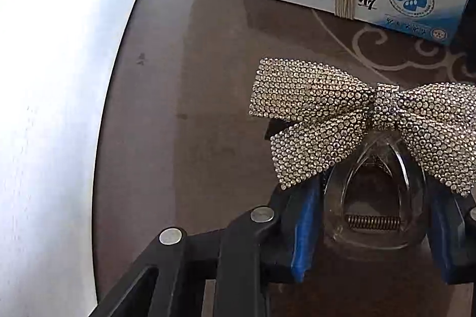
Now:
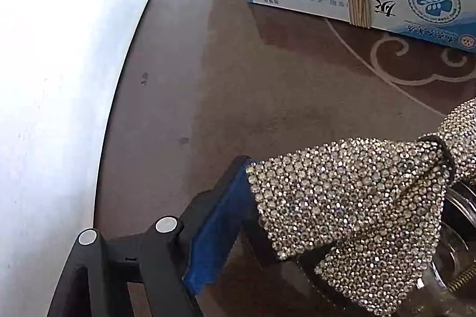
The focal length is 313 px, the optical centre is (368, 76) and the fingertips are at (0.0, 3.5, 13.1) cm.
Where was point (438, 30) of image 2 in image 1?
[413, 23]
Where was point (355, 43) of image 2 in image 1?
[339, 32]
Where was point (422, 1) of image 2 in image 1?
out of view
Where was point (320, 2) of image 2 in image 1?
out of view
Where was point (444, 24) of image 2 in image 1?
[419, 18]
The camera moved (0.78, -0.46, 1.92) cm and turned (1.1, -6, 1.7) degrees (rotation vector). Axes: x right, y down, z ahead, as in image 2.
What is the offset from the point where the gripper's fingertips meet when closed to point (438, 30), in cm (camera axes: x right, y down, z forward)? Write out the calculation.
Same point in image 1: (413, 23)
Lens distortion: small
With the camera's turn undone = (413, 23) rotated by (-1.1, 6, -1.7) degrees = (445, 26)
Shift in x = 445 - 438 = 7 px, too small to triangulate
Depth by eye ≈ 14.8 cm
Right of the camera = (x - centre x) * depth / focal length = (438 - 368) * 14.8 / 313 = 3.3 cm
Down from the camera = (y - centre y) * depth / focal length = (30 - 76) * 14.8 / 313 = -2.2 cm
Offset = (right, down, depth) - fingertips = (3.3, -2.2, 14.8) - (0.0, 3.5, 13.1) = (3.3, -5.7, 1.7) cm
Would closing now pinch that exact spot? no
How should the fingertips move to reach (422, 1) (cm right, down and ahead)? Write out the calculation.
Same point in image 1: out of view, so can't triangulate
Depth by eye ≈ 13.8 cm
Right of the camera ≈ 2.5 cm
Down from the camera ≈ -3.4 cm
Offset = (right, down, depth) - fingertips = (2.5, -3.4, 13.8) - (0.0, 3.5, 13.1) = (2.5, -6.9, 0.7) cm
Would closing now pinch that exact spot? no
